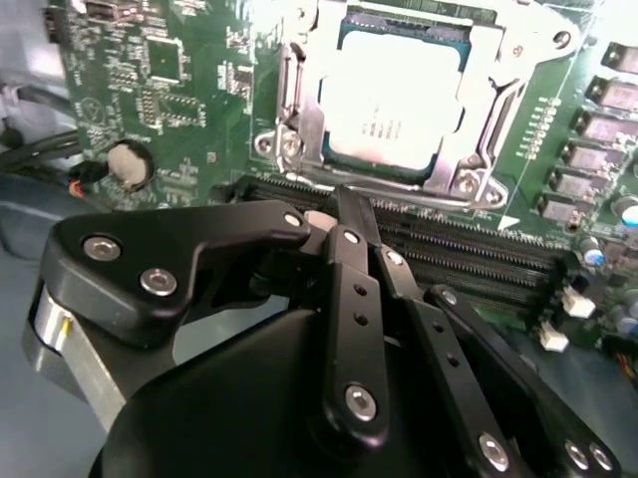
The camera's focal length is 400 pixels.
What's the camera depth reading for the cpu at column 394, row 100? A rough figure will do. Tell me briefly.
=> Depth: 5 in.
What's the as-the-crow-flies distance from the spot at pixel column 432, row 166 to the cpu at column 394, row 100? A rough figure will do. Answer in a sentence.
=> The distance is about 1 in.
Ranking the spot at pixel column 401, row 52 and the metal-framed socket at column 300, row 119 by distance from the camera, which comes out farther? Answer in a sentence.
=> The metal-framed socket at column 300, row 119 is further.
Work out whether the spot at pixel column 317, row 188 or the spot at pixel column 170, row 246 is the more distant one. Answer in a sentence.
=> The spot at pixel column 317, row 188 sits farther back.
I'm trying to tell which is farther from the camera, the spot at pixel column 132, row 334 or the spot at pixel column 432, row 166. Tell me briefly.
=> the spot at pixel column 432, row 166
